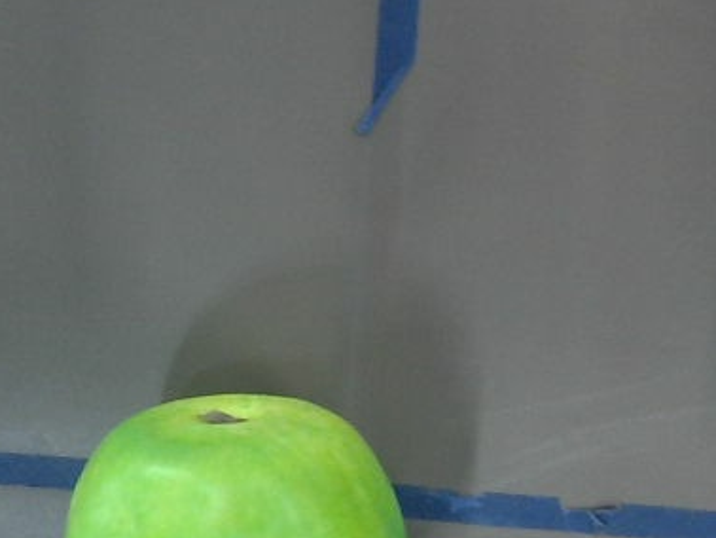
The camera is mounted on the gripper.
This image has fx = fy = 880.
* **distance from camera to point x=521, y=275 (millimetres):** 232
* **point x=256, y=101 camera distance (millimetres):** 226
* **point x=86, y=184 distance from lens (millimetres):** 230
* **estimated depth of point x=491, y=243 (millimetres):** 231
